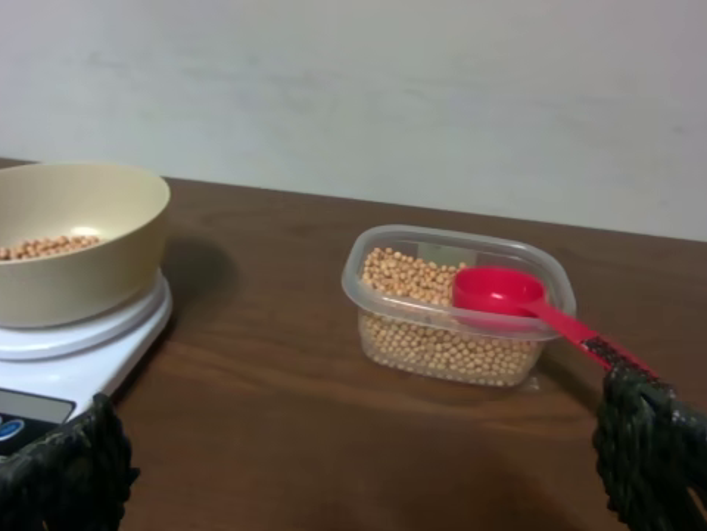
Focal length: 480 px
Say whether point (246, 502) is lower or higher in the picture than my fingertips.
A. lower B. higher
A. lower
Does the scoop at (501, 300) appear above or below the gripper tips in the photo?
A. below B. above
B. above
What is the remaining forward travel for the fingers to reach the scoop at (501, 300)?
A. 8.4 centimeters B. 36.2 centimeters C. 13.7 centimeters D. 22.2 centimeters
D. 22.2 centimeters
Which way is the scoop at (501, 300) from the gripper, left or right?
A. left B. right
B. right
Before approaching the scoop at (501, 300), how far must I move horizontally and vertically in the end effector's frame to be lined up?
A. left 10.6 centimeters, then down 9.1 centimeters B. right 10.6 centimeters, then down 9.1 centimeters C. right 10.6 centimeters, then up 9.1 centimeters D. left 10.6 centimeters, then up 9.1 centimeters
B. right 10.6 centimeters, then down 9.1 centimeters
